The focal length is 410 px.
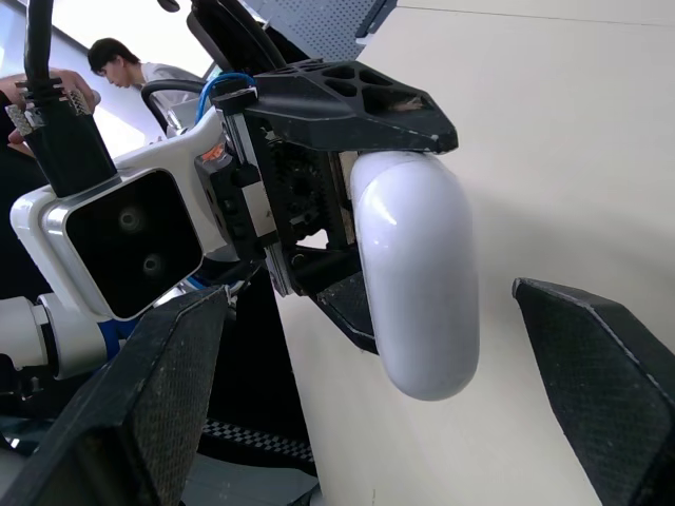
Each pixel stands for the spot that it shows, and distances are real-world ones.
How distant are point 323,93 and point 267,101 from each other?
0.034 meters

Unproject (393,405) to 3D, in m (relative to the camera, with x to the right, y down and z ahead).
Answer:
(0.039, 0.106, 0.290)

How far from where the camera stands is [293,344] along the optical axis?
16.52 inches

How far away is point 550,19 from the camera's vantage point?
354 mm

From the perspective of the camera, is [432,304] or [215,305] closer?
[432,304]

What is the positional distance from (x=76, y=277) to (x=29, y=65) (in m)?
0.064

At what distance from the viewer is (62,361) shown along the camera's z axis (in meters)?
0.297

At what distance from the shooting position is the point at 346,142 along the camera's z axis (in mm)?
90

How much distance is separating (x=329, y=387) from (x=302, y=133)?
0.929 ft

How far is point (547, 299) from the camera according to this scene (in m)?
0.085

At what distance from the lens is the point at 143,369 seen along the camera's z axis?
0.062 m

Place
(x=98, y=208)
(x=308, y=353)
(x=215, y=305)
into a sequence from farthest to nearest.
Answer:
(x=308, y=353)
(x=98, y=208)
(x=215, y=305)

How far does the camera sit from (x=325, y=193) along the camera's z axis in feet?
0.489

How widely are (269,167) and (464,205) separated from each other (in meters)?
0.084

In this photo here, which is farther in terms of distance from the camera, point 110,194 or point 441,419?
point 441,419

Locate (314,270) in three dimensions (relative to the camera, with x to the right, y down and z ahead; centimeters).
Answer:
(-0.9, 0.5, 15.4)

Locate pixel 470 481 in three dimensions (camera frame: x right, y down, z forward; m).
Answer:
(0.072, 0.124, 0.223)

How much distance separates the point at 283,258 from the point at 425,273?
0.301ft

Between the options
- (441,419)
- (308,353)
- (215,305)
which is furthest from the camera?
(308,353)

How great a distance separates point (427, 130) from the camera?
0.079m

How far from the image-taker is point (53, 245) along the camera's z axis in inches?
4.83

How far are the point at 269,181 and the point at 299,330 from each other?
30.1 centimetres

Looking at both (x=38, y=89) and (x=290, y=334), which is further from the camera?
(x=290, y=334)
